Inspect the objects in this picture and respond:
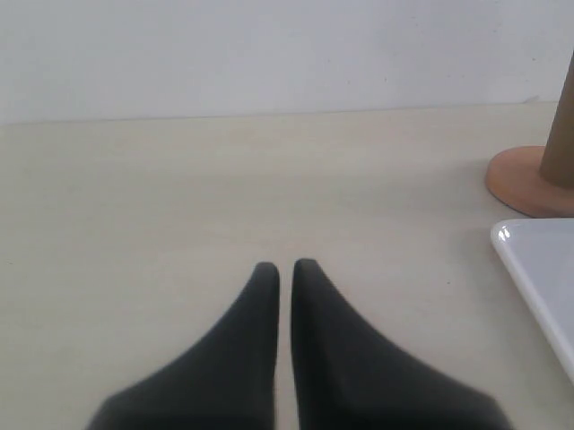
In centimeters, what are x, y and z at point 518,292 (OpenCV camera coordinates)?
(18.5, 7.7, 35.2)

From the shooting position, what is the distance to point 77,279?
389 mm

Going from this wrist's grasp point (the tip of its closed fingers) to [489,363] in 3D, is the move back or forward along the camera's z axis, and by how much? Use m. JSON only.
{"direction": "forward", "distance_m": 0.180}

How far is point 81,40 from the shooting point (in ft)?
2.025

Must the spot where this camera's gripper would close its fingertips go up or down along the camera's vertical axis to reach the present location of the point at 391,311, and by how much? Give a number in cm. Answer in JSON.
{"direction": "down", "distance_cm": 5.8}

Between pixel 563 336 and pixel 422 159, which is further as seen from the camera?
pixel 422 159

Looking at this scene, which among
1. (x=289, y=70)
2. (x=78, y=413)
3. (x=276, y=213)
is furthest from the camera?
(x=289, y=70)

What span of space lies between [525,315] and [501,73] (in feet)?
1.442

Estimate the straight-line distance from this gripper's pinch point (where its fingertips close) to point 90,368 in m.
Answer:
0.253

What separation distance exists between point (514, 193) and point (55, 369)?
17.01 inches

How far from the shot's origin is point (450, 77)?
2.145 ft

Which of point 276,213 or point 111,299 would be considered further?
point 276,213

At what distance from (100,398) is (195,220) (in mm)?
196

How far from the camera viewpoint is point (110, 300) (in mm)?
366

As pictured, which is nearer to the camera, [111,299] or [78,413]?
[78,413]

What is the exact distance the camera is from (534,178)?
18.02 inches

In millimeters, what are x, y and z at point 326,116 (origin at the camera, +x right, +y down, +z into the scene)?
(63, -118, 666)

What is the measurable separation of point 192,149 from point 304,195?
0.638 feet

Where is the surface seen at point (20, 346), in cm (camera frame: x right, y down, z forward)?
(-19.6, 11.2, 33.0)

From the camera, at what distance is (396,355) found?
7.2 centimetres

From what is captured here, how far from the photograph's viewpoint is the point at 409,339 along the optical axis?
318mm

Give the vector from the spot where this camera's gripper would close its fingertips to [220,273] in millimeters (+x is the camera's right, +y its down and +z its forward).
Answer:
(-59, 37, 266)

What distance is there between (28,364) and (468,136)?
0.543 m

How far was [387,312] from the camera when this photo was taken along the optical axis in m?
0.341

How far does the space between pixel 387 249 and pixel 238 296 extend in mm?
142

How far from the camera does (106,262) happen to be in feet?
1.333

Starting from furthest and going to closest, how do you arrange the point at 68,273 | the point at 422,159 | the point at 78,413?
the point at 422,159 > the point at 68,273 > the point at 78,413
